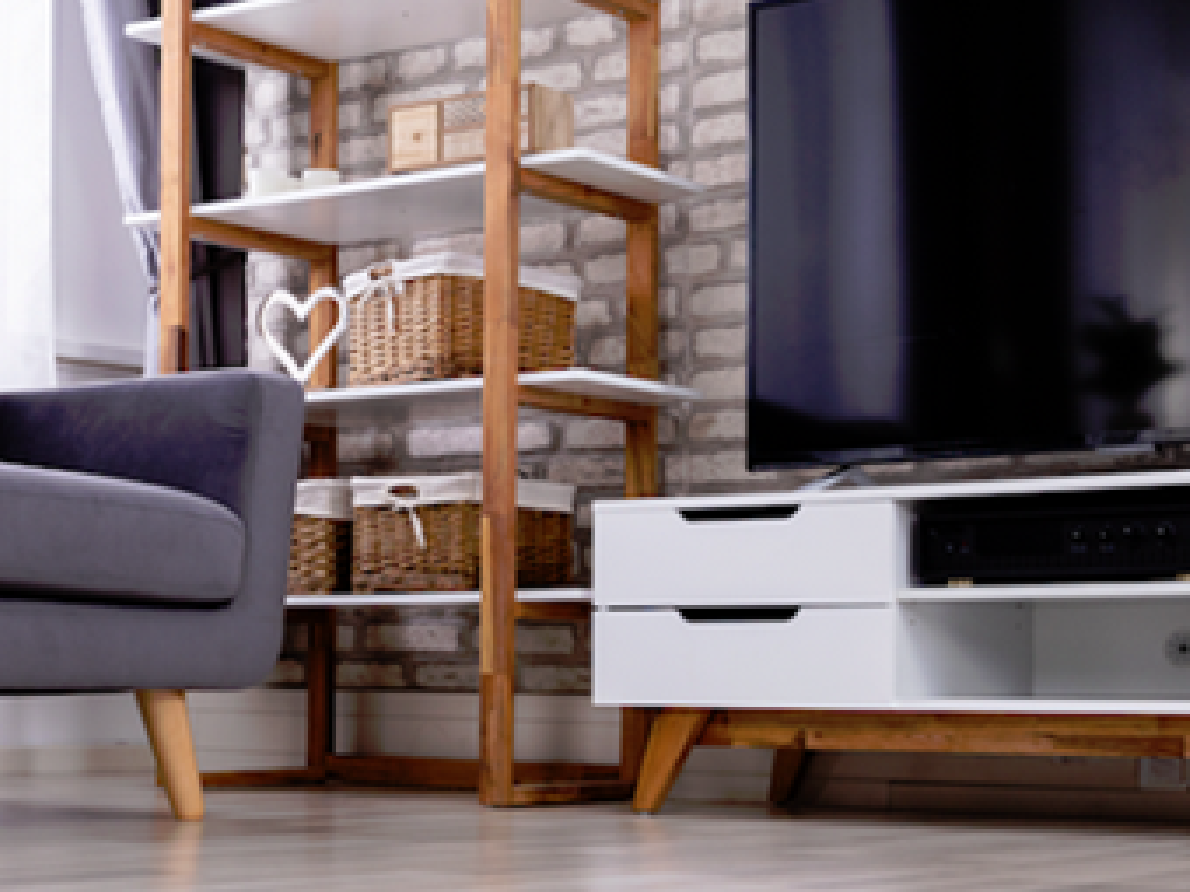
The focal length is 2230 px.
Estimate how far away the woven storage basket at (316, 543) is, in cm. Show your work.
Edges: (324, 478), (316, 594)
True size ≈ 20.9 cm
Size in pixels = sqrt((324 - 316)^2 + (594 - 478)^2) = 116 px
Distance = focal length * true size / size in pixels = 2230 * 20.9 / 116 = 401.8 cm
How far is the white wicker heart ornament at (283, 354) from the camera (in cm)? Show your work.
Edges: (308, 295), (308, 386)
True size ≈ 16.7 cm
Size in pixels = 386 - 295 = 91 px
Distance = focal length * true size / size in pixels = 2230 * 16.7 / 91 = 409.2 cm
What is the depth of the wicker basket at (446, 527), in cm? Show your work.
Edges: (353, 533), (575, 527)
True size ≈ 38.4 cm
Size in pixels = sqrt((575 - 353)^2 + (533 - 527)^2) = 222 px
Distance = focal length * true size / size in pixels = 2230 * 38.4 / 222 = 385.7 cm
